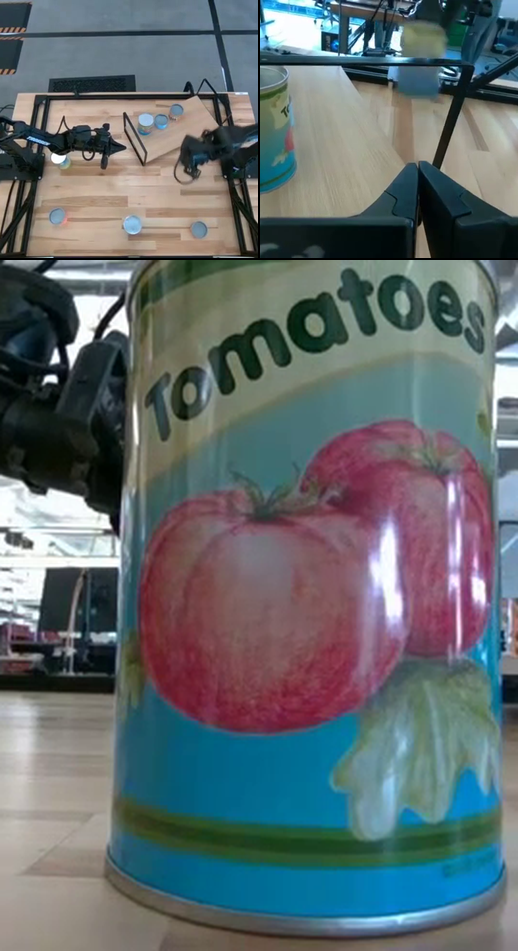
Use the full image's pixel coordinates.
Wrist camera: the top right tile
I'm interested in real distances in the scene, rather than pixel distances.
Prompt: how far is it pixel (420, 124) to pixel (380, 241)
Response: 15.7 in.

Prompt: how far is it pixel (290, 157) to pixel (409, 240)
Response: 7.9 in.

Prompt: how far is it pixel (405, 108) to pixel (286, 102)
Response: 12.2 in.

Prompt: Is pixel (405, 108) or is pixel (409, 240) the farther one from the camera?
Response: Pixel (405, 108).

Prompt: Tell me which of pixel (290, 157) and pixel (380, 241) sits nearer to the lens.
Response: Pixel (380, 241).

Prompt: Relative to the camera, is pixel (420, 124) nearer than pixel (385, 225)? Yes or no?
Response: No.

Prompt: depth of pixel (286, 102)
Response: 7.4 in.

